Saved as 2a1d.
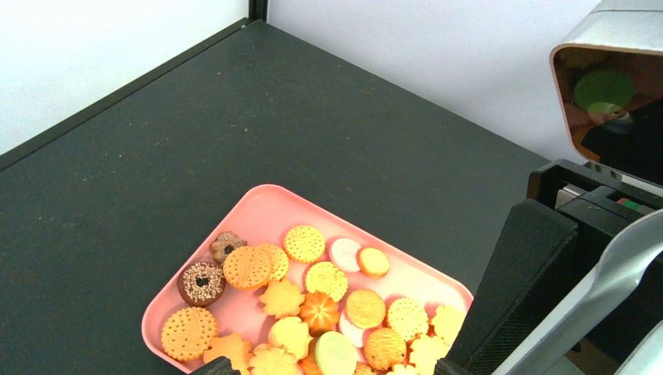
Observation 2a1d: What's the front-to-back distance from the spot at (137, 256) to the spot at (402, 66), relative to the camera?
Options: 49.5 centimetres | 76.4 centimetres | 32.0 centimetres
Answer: 32.0 centimetres
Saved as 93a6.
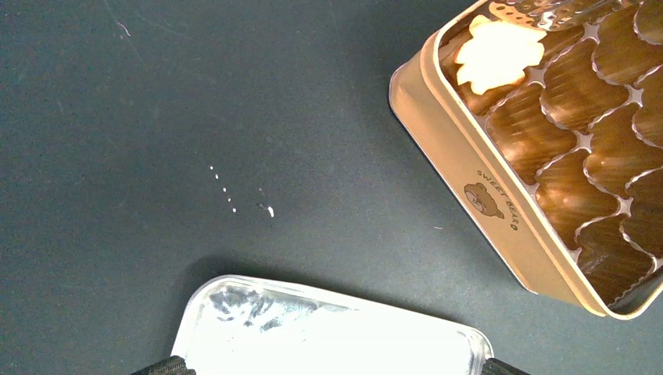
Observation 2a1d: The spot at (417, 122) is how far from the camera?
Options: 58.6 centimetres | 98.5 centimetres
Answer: 58.6 centimetres
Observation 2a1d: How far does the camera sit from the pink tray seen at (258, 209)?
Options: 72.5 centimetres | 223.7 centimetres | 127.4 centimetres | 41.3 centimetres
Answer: 41.3 centimetres
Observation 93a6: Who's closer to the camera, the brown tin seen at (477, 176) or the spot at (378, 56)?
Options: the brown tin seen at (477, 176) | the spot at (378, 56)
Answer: the brown tin seen at (477, 176)
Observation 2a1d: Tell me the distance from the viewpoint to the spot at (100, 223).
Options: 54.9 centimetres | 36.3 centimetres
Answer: 36.3 centimetres
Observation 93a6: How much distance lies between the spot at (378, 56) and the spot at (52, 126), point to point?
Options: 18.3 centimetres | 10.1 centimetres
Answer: 18.3 centimetres
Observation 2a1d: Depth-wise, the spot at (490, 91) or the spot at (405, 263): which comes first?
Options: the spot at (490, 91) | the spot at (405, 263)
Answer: the spot at (405, 263)
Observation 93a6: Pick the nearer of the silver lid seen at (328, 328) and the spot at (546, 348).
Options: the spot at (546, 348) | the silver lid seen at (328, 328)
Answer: the silver lid seen at (328, 328)
